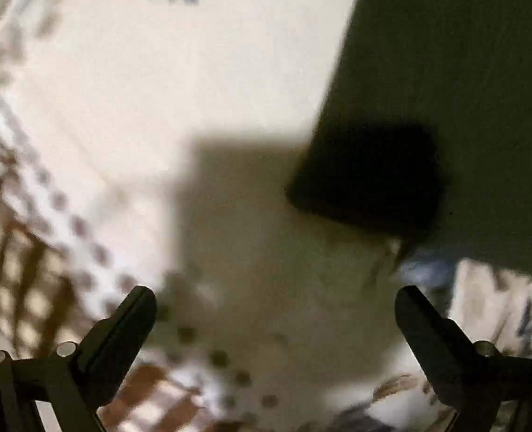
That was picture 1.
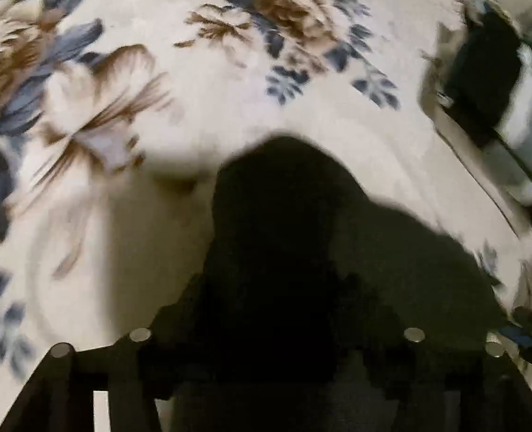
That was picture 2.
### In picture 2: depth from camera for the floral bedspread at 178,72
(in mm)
158 millimetres

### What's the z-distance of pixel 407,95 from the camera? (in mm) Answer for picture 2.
230 millimetres

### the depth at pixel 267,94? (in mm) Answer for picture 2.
176 millimetres

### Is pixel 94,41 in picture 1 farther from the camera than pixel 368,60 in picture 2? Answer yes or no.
No

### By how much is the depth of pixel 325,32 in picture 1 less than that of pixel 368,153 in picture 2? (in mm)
71 millimetres

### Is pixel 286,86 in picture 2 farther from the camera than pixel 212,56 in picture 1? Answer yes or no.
Yes

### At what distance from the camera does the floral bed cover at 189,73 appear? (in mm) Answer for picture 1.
122 millimetres

